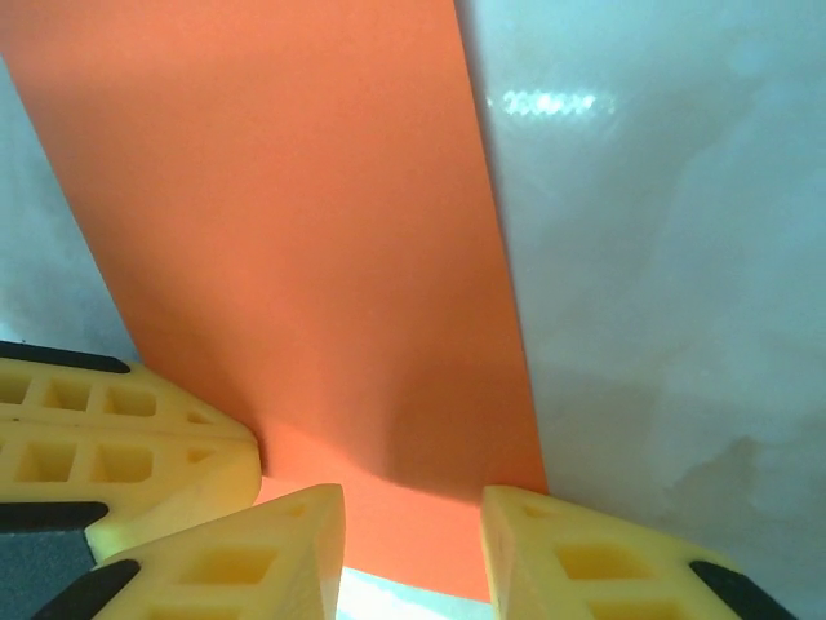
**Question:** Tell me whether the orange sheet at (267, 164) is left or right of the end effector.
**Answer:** Left.

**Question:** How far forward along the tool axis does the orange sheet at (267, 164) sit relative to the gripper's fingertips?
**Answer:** ~1.8 centimeters.

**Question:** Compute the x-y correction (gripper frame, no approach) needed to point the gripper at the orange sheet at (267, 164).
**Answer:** Left: 2.5 centimeters / up: 5.8 centimeters.

